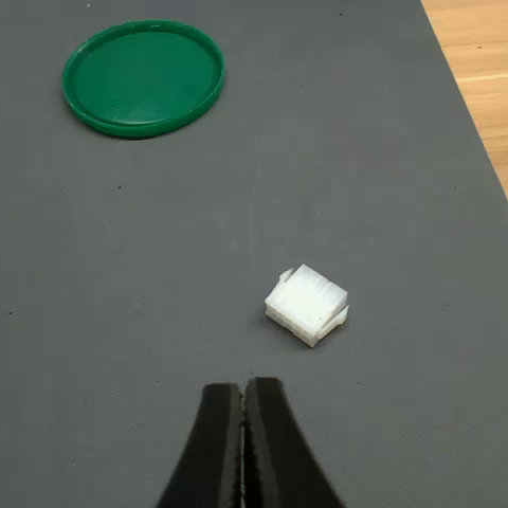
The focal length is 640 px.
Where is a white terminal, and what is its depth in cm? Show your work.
Location: (308, 304)
Endpoints: (278, 285), (337, 324)
Span in pixels = sqrt((337 - 278)^2 + (324 - 285)^2) = 71 px
Actual span: about 2.8 cm
Distance = focal length * actual span / span in pixels = 640 * 2.8 / 71 = 25.2 cm
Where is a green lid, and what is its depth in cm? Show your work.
Location: (143, 78)
Endpoints: (62, 78), (222, 78)
Span in pixels = 222 - 62 = 160 px
Actual span: about 8.7 cm
Distance = focal length * actual span / span in pixels = 640 * 8.7 / 160 = 34.8 cm
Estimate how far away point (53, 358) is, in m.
0.262
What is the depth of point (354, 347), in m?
0.255
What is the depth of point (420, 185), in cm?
29.9
